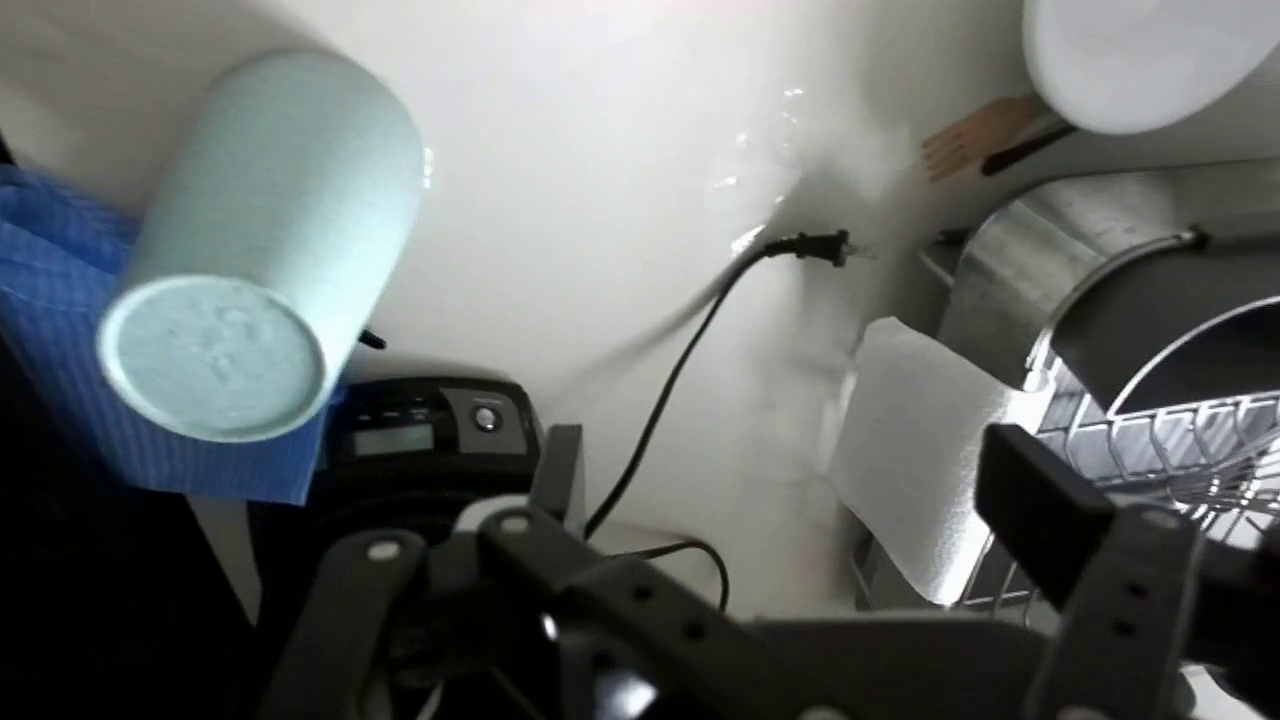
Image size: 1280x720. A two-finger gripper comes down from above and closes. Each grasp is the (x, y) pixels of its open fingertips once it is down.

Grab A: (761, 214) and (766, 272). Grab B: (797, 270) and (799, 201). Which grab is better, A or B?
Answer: B

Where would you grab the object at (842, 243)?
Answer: [[798, 207], [799, 266]]

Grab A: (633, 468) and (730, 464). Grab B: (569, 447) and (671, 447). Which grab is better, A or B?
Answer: B

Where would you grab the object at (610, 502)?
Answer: [[584, 443], [666, 434]]

